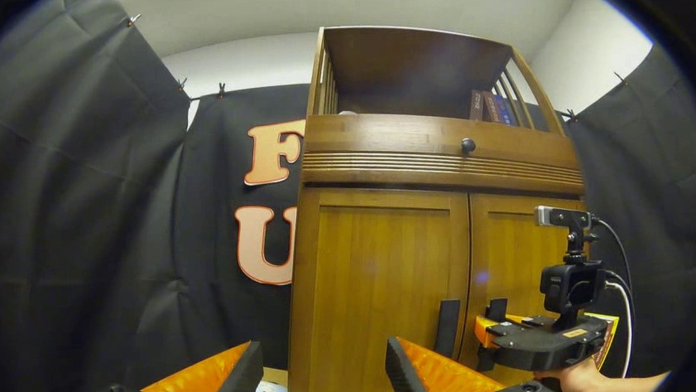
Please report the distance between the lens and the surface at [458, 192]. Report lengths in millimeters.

421mm.

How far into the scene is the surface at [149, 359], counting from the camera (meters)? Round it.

0.57m.

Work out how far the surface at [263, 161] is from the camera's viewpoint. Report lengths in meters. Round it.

1.02m.

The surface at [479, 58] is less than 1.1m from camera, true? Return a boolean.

True

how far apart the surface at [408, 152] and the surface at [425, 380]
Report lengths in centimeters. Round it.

40cm.

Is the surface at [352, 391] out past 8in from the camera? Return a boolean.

True

